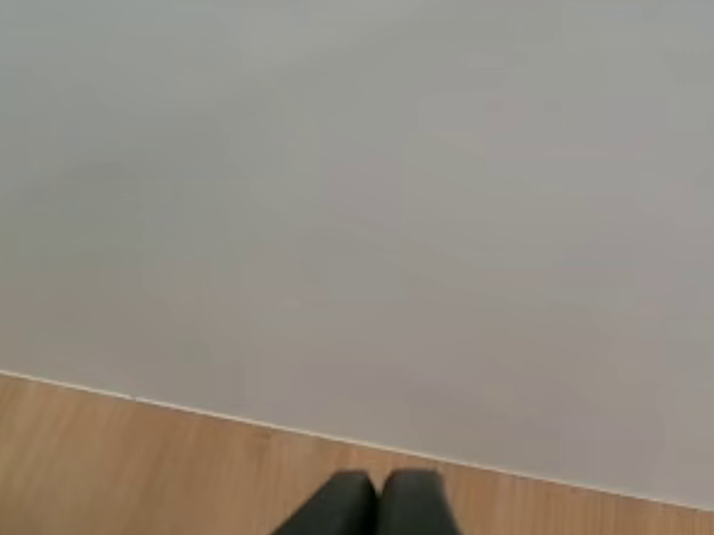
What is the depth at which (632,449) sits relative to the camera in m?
0.47

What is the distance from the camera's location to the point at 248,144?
0.38 meters

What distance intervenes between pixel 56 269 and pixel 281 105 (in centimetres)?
17.3

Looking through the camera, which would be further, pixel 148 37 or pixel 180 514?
pixel 180 514

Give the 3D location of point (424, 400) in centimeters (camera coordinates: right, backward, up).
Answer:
(3.6, -48.3, -6.8)

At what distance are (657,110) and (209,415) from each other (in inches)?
12.73

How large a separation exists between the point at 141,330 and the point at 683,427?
0.28 meters

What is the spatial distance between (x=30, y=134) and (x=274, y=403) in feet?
0.64

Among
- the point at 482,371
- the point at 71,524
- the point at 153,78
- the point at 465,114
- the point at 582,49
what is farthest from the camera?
the point at 71,524

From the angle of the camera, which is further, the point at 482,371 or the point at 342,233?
the point at 482,371

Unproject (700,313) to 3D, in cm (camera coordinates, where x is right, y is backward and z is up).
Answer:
(14.6, -38.4, -2.0)

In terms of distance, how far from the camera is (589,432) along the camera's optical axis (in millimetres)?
469

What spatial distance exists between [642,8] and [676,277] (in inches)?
5.02

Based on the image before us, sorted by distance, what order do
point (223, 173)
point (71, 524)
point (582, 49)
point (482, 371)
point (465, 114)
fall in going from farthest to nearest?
1. point (71, 524)
2. point (482, 371)
3. point (223, 173)
4. point (465, 114)
5. point (582, 49)

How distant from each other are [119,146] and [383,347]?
0.15m

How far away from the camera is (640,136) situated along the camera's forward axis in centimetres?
32.4

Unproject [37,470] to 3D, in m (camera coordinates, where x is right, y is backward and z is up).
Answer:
(-0.165, -0.520, -0.107)

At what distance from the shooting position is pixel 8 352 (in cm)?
54.3

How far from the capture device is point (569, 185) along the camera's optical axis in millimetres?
349

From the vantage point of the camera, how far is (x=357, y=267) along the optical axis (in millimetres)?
415

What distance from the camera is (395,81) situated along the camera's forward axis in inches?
13.13

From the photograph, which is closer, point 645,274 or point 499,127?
point 499,127

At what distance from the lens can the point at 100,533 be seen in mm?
496
